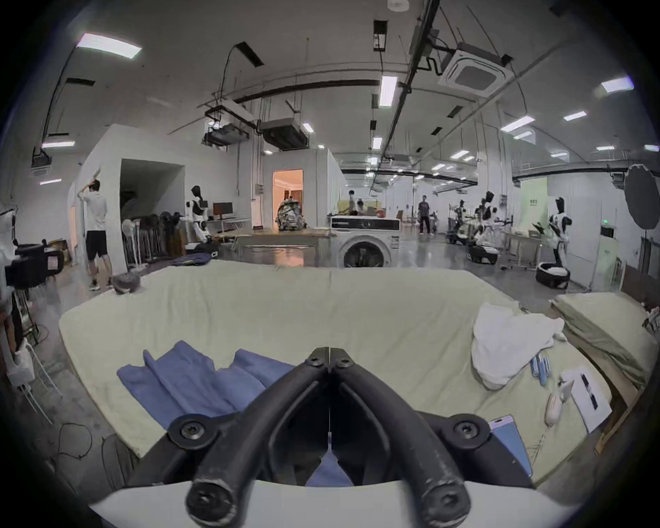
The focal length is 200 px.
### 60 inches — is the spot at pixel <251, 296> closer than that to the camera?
yes

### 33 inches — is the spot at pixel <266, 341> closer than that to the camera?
yes

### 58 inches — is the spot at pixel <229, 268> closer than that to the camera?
yes

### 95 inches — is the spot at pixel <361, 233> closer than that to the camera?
yes

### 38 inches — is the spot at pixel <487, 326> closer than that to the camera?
yes

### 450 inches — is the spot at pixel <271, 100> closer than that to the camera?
yes

